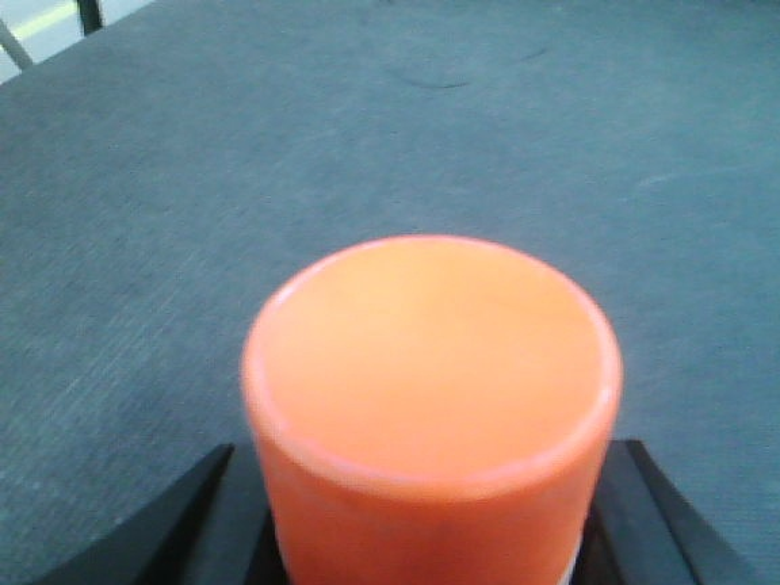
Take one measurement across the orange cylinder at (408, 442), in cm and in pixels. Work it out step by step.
Physical span ≈ 3.7 cm
Edge pixels: (256, 442), (607, 442)
Apparent span = 607 - 256 = 351 px
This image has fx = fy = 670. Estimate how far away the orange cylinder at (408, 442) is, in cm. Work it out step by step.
Distance = focal length × physical span / apparent span = 670 × 3.7 / 351 = 7.1 cm
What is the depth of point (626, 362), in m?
0.196
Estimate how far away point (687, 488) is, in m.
0.169
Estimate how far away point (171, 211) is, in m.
0.217
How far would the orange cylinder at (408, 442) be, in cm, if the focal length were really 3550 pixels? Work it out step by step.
Distance = focal length × physical span / apparent span = 3550 × 3.7 / 351 = 37.4 cm
